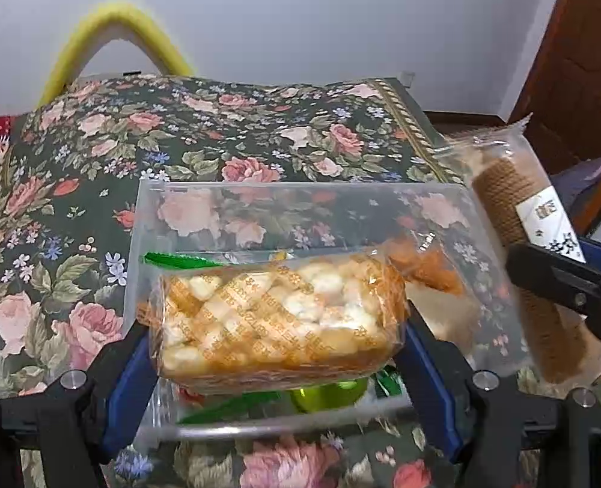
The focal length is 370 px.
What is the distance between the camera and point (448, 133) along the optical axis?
1.84 m

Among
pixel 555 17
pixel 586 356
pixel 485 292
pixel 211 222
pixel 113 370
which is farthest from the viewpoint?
pixel 555 17

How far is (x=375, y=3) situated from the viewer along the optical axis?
47.94 inches

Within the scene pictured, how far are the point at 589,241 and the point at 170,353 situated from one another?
181mm

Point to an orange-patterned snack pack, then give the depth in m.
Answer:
(279, 317), 0.096 m

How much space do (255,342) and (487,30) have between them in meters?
2.02

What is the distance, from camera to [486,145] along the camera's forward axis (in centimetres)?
14.3

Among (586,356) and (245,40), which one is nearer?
(586,356)

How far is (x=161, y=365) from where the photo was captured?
89 mm

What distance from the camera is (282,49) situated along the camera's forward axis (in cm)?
125.4

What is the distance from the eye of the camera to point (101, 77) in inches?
41.35

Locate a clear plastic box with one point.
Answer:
[310, 198]

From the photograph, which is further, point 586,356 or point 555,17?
point 555,17

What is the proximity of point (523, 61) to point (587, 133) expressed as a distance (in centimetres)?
58.7

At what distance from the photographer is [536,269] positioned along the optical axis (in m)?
0.12

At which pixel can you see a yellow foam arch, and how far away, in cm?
(116, 15), 90.5 cm

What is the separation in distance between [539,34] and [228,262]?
86.25 inches

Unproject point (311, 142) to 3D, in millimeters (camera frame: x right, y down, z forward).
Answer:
(13, -123, 442)

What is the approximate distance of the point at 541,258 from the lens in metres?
0.12

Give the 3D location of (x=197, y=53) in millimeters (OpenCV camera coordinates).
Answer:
(-360, -667, 1144)

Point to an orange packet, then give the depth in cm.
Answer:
[425, 269], 25.3 cm
